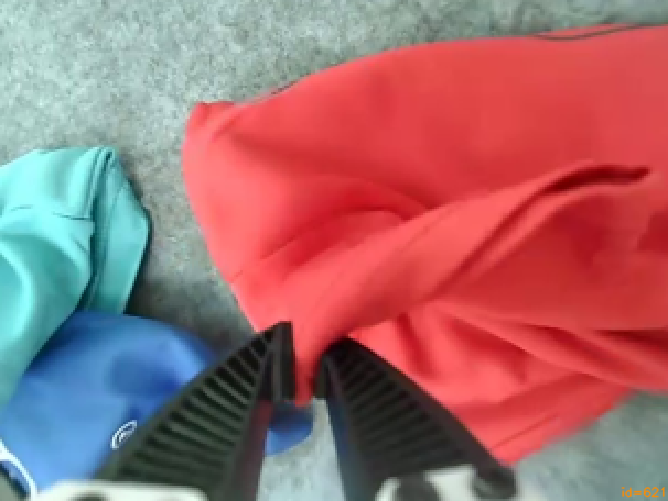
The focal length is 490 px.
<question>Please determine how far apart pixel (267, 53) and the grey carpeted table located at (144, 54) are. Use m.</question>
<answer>They're about 0.061 m apart.</answer>
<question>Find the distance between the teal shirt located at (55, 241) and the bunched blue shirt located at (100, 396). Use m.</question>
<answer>Around 0.067 m, point to point.</answer>
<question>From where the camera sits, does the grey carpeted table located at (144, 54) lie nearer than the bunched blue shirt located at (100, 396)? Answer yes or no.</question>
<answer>no</answer>
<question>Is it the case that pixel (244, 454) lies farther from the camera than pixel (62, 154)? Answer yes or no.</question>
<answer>no</answer>
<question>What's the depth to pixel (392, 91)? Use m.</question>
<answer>0.178 m from the camera.</answer>
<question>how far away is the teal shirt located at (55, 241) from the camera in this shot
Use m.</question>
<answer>That's 0.207 m.</answer>
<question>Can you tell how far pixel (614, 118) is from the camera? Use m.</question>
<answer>Its depth is about 0.166 m.</answer>
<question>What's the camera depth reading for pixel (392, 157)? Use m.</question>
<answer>It's about 0.180 m away.</answer>
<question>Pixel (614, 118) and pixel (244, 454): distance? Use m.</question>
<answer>Around 0.156 m.</answer>
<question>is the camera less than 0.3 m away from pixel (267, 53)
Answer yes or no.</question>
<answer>yes</answer>
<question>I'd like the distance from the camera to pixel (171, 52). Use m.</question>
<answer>The camera is 0.226 m from pixel (171, 52).</answer>
